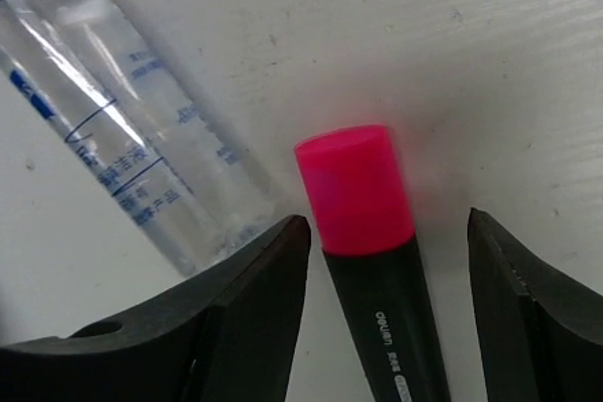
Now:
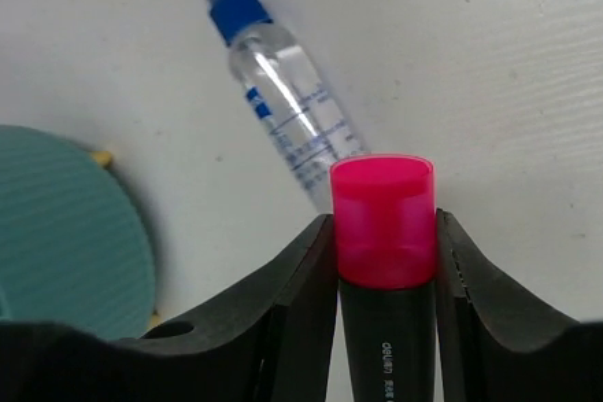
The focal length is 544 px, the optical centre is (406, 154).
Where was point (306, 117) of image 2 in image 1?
[118, 111]
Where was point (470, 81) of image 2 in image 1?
[388, 30]
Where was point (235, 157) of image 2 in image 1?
[51, 163]
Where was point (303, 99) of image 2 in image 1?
[111, 83]
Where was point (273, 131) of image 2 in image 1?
[68, 138]
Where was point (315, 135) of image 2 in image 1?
[134, 143]
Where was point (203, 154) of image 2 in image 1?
[5, 161]
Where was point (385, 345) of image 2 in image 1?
moved
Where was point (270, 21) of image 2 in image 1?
out of view
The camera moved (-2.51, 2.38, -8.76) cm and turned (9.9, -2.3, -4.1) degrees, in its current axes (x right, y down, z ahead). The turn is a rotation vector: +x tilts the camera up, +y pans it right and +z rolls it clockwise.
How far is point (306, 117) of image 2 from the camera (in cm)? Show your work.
In image 1: (118, 111)
Lens distortion: small
With the camera's turn undone = (118, 111) rotated by (-9.9, 2.3, 4.1) degrees = (146, 186)
Shift in x = 146 - 306 = -160 px
Pixels from centre = 146 - 406 = -260 px
Depth = (focal length * move right - pixels from centre * move ahead) / shift = (544 * (-2.51) - (-260) * (-8.76)) / (-160) = (-1365.44 - 2277.6) / (-160) = -3643.04 / (-160) = 22.8 cm
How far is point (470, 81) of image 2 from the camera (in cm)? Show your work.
In image 1: (388, 30)
Lens distortion: small
With the camera's turn undone = (388, 30) rotated by (-9.9, 2.3, 4.1) degrees = (415, 126)
Shift in x = 415 - 470 = -55 px
Pixels from centre = 415 - 406 = 9 px
Depth = (focal length * move right - pixels from centre * move ahead) / shift = (544 * (-2.51) - 9 * (-8.76)) / (-55) = (-1365.44 - (-78.84)) / (-55) = -1286.6 / (-55) = 23.4 cm
